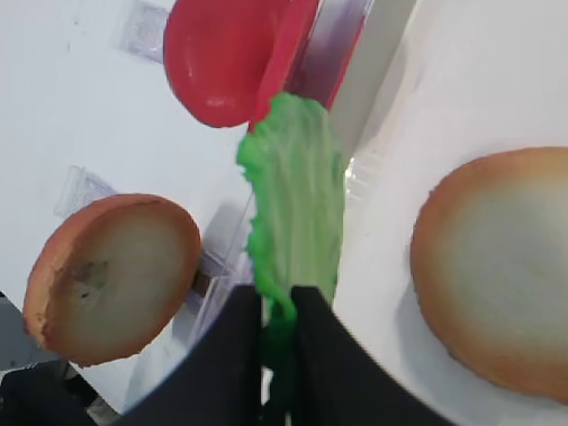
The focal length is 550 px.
**Question:** dist the surface at (316, 39) to the green ruffled lettuce leaf at (295, 200), in millimeters? Leave out the unit.
**Answer:** 177

**Question:** Depth ordering question: the green ruffled lettuce leaf at (295, 200) in front of the surface at (71, 278) relative to the camera? Yes or no?
**Answer:** Yes

**Question:** Any idea how far the surface at (14, 320) is from the surface at (553, 372), in millimeters? Leave out the unit.
**Answer:** 888

**Question:** Figure out whether the surface at (316, 39) or the surface at (14, 320) is nearer the camera.
**Answer:** surface at (316, 39)

**Question:** Give the depth of the surface at (297, 354) relative to the camera. In millimeters, please. Leave out the unit.
**Answer:** 100

